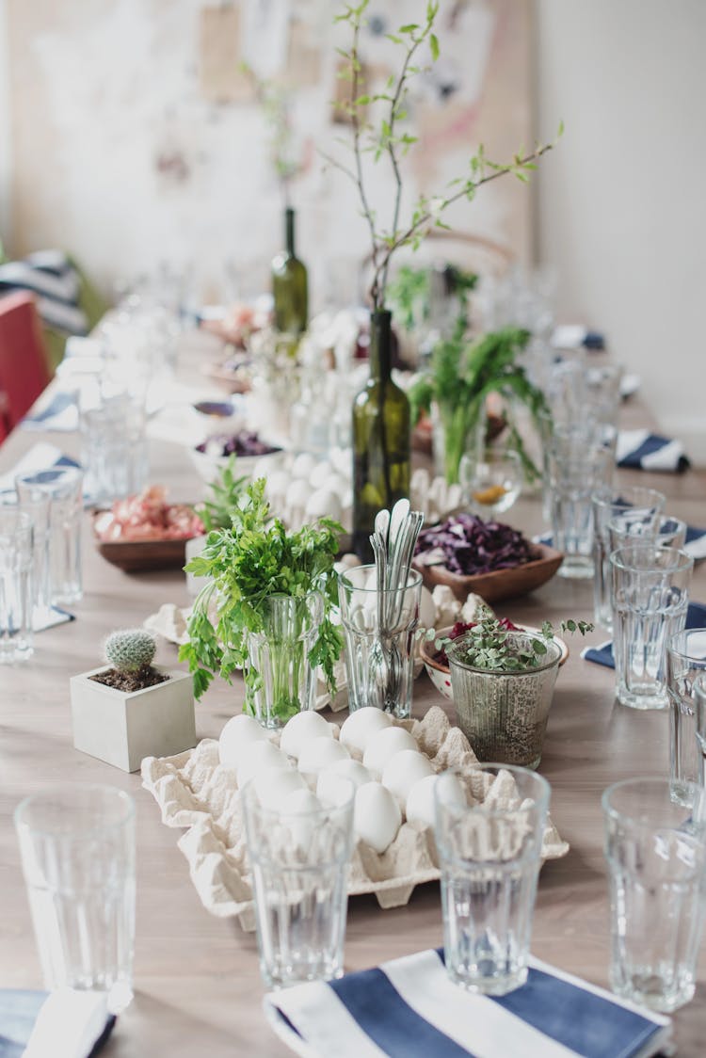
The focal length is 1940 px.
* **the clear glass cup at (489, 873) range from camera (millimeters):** 1301
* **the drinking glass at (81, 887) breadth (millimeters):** 71
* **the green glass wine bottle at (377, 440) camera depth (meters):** 2.109
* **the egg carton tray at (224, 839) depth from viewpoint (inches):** 57.6
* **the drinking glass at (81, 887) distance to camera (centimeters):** 128.9
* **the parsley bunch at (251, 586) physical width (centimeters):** 15.8
